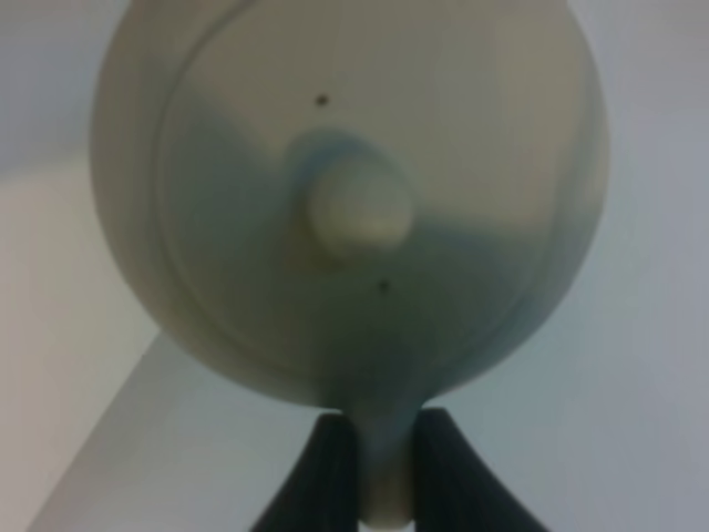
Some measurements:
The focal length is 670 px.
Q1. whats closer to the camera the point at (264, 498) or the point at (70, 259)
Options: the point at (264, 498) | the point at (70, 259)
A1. the point at (70, 259)

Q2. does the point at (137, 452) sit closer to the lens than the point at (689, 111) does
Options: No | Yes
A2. No

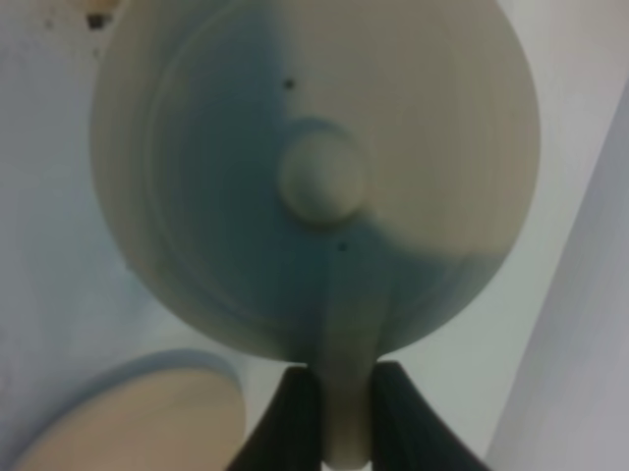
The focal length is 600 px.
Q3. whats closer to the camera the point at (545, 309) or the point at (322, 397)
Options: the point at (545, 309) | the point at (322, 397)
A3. the point at (322, 397)

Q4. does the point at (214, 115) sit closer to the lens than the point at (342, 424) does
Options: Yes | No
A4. No

